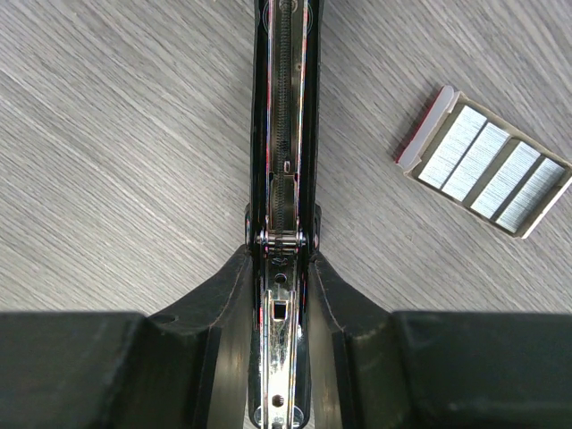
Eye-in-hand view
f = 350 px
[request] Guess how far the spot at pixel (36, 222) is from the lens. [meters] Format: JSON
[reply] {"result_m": 0.170}
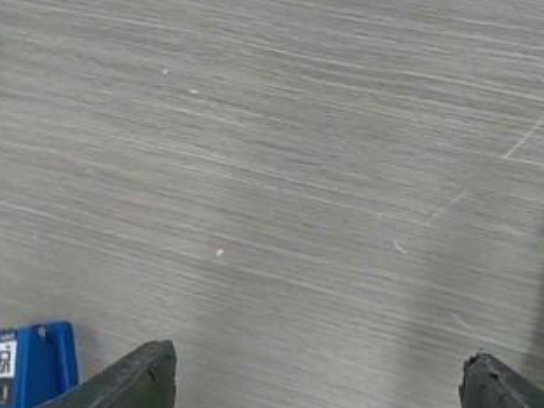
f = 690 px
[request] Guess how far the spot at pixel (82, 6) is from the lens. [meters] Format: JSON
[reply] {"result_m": 0.421}
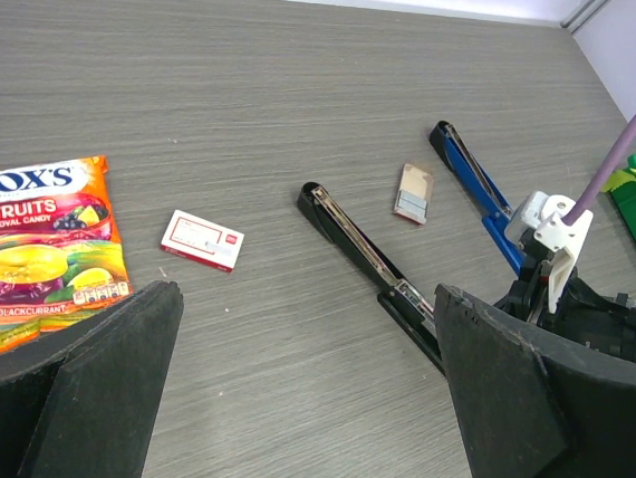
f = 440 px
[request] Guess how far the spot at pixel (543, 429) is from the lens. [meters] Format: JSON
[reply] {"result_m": 0.081}
